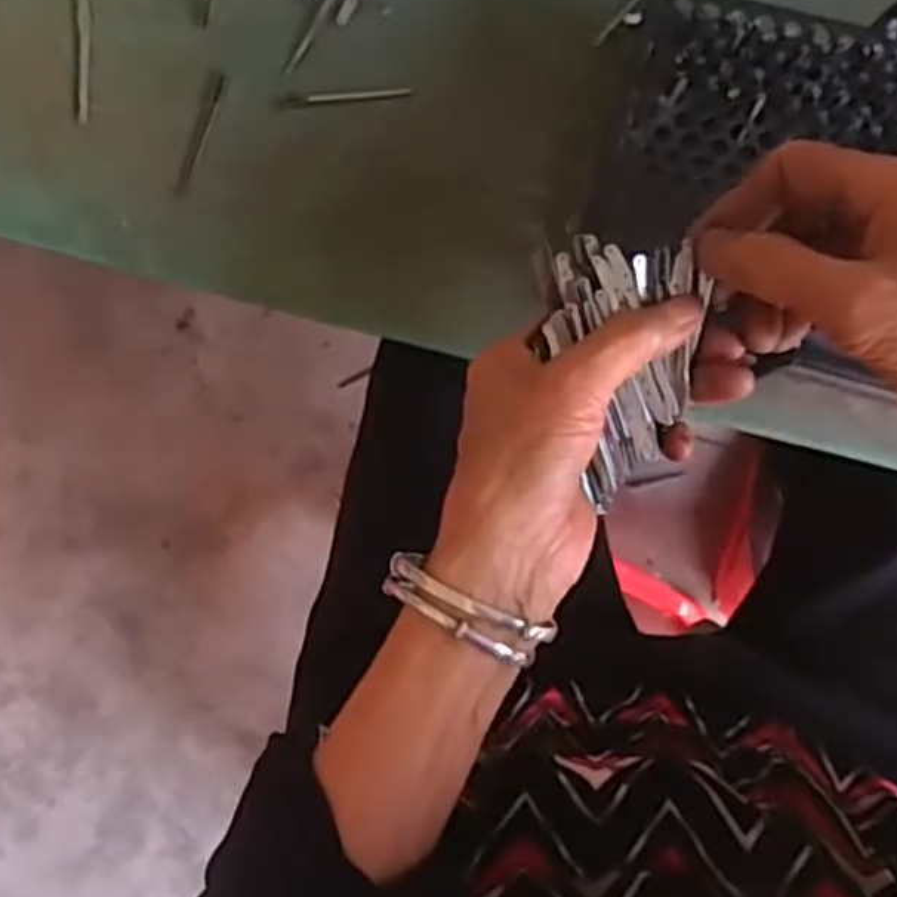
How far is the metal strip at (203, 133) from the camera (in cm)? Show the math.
Endpoints: (221, 71), (177, 195)
True size: about 6.6 cm
Size in the image = sqrt((221 - 177)^2 + (195 - 71)^2) = 132 px
Focal length: about 930 px
Depth = focal length * true size / size in the image = 930 * 6.6 / 132 = 46.5 cm
